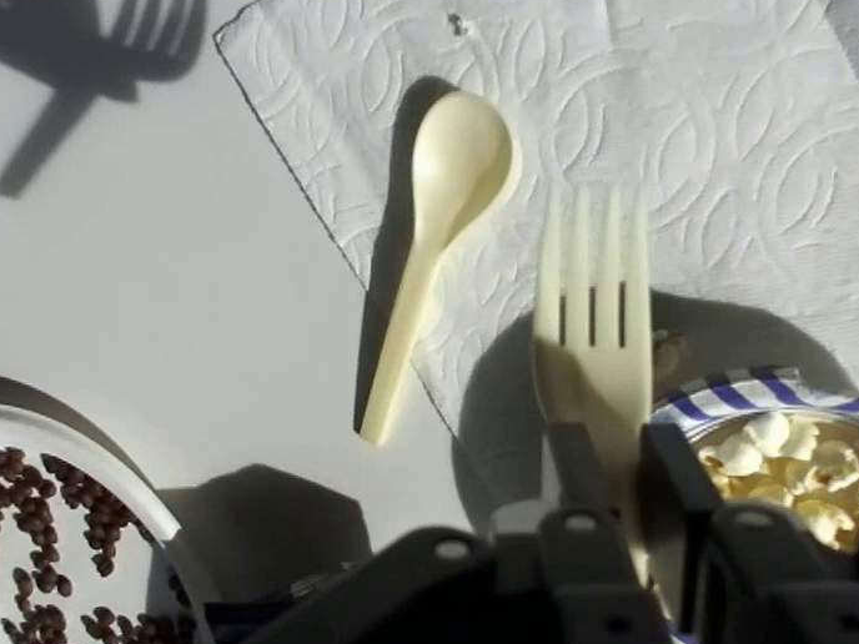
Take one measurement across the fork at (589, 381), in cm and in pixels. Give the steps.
Real span ~ 2.3 cm
Endpoints: (536, 381), (651, 381)
Span in pixels = 651 - 536 = 115 px
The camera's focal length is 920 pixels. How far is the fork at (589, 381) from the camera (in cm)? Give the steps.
Distance from the camera = focal length * real span / span in pixels = 920 * 2.3 / 115 = 18.4 cm
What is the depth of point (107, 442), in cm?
43.0
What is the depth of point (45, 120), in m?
0.379
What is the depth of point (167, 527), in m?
0.408
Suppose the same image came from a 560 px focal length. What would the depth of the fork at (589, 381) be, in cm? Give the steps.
Distance from the camera = focal length * real span / span in pixels = 560 * 2.3 / 115 = 11.2 cm
